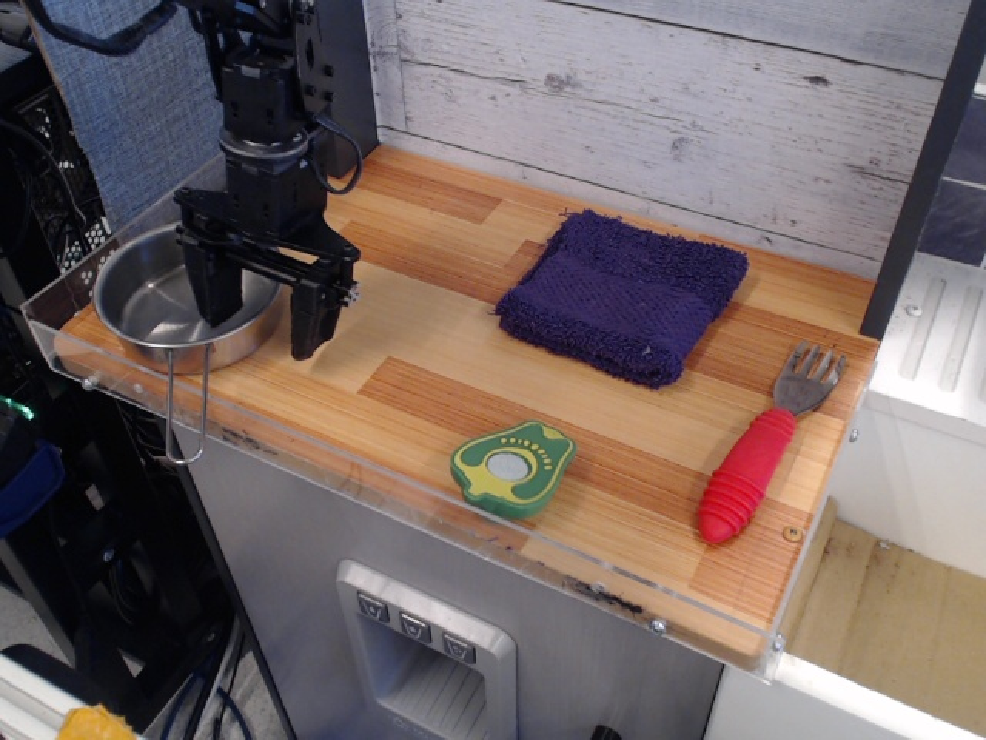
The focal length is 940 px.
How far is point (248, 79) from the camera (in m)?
0.403
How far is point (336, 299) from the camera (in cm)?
45.5
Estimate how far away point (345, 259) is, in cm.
43.9
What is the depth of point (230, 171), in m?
0.433
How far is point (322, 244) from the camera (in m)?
0.445
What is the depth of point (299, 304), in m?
0.453
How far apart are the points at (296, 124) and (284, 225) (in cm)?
4.8
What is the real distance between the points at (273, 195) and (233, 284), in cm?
8.3
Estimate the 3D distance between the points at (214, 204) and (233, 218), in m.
0.023
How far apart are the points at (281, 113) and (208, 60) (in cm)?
3.8
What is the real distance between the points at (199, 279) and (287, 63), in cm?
12.3
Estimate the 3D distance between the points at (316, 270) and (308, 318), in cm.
2.4
